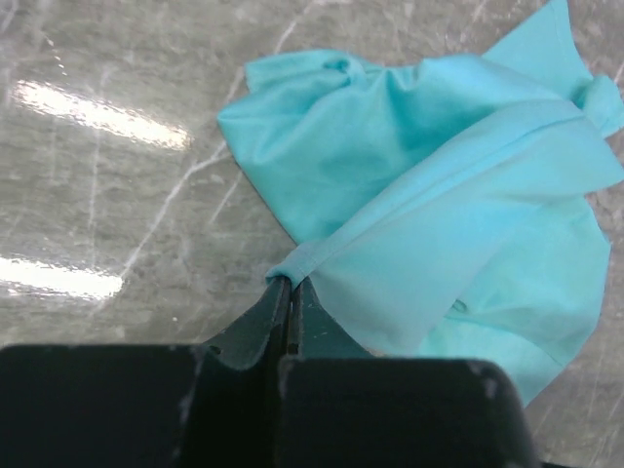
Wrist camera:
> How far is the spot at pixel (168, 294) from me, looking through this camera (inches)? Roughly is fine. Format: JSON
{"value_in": 10}
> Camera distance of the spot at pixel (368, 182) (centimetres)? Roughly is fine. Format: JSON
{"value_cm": 28}
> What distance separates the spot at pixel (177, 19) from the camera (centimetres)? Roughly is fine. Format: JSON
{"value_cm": 24}
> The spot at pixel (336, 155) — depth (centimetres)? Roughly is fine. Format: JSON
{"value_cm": 26}
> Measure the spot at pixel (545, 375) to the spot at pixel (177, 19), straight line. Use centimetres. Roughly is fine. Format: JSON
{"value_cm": 43}
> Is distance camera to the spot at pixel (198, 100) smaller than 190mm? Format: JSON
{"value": false}
